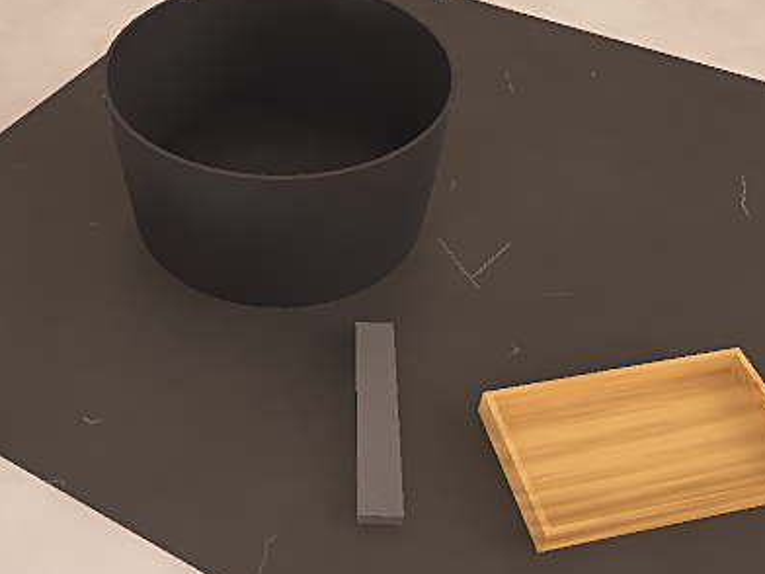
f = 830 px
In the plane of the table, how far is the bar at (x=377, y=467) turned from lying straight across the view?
88°
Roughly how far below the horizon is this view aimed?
47°
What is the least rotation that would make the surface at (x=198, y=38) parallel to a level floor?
87°
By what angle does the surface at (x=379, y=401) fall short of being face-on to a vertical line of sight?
0°
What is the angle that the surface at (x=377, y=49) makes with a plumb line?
3°
